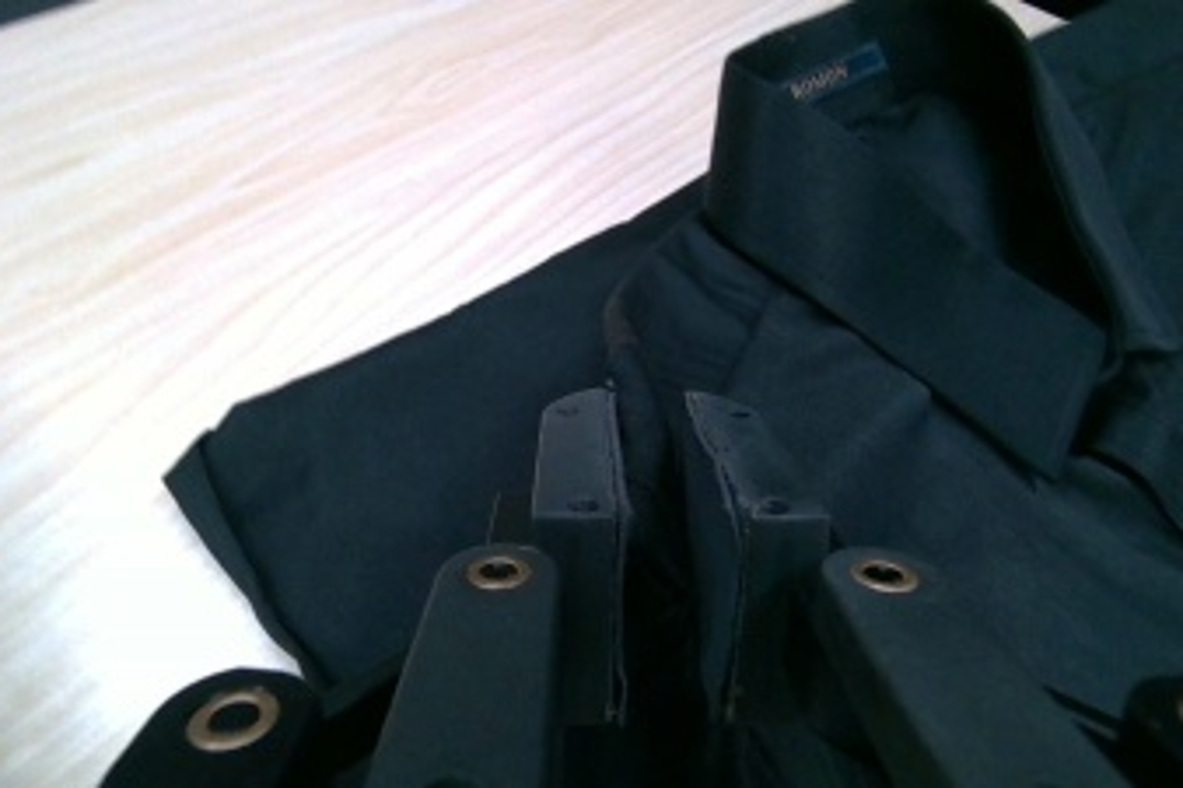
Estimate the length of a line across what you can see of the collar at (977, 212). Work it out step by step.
True span ≈ 14.4 cm
Opposite edges: (753, 46), (1167, 352)
Span in pixels = √((1167 - 753)² + (352 - 46)²) = 515 px
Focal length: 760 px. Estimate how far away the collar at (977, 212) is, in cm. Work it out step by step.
Distance = focal length × true span / span in pixels = 760 × 14.4 / 515 = 21.3 cm
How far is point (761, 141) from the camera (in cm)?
21.5
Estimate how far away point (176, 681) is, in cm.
19.9
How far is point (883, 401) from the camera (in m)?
0.202
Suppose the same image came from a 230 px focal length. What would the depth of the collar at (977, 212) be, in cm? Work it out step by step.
Distance = focal length × true span / span in pixels = 230 × 14.4 / 515 = 6.4 cm
